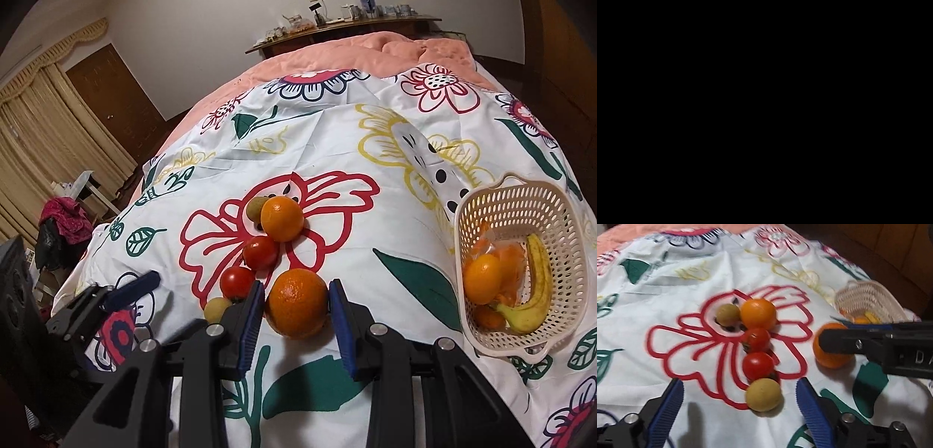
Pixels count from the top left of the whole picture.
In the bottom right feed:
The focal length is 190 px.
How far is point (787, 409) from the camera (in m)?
0.141
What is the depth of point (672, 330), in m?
0.199
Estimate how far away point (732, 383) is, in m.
0.162
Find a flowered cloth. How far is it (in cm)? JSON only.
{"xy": [710, 274], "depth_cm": 28.9}
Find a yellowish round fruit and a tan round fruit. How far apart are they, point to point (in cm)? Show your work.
Yellowish round fruit: at (763, 394), depth ≈ 13.4 cm
Tan round fruit: at (727, 314), depth ≈ 20.9 cm
Difference in the image plane ≈ 7.3 cm
Depth difference = 20.9 − 13.4 = 7.5 cm
Straight-line distance = √(difference in the image plane² + depth difference²) = √(7.3² + 7.5²) = 10.5 cm
